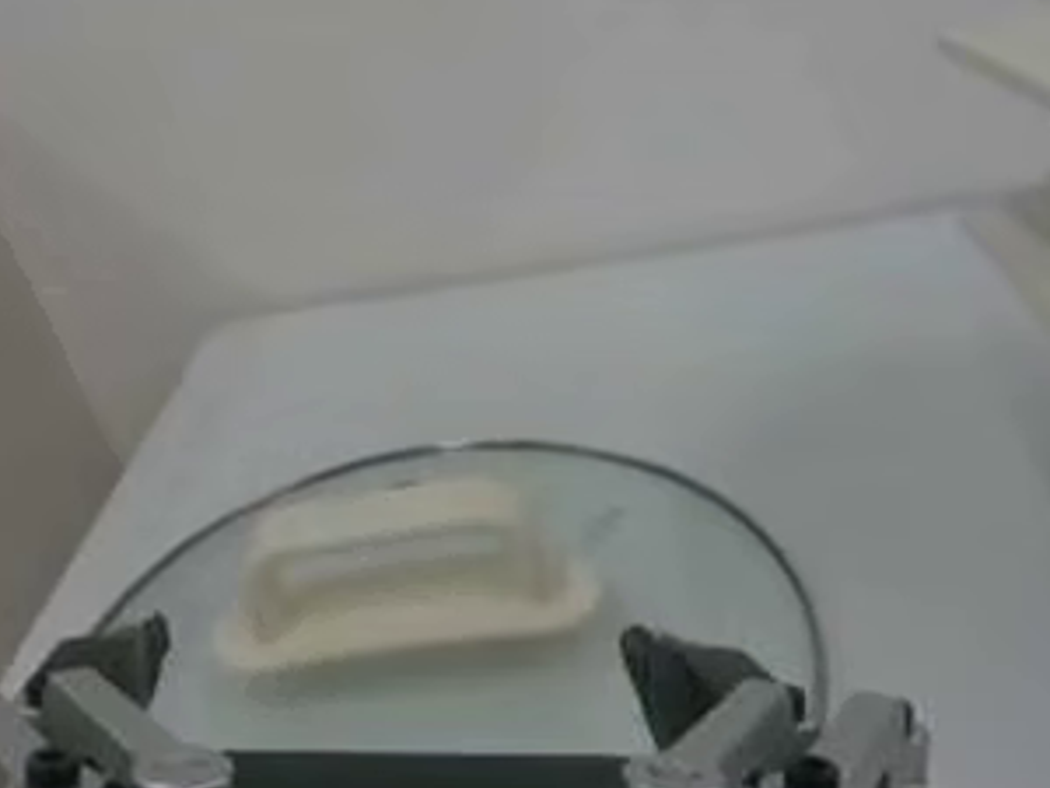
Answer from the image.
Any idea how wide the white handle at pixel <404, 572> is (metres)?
The white handle at pixel <404, 572>: about 0.055 m.
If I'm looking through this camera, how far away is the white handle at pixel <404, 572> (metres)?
0.398 m, roughly.
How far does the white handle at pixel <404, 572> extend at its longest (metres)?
close to 0.118 m
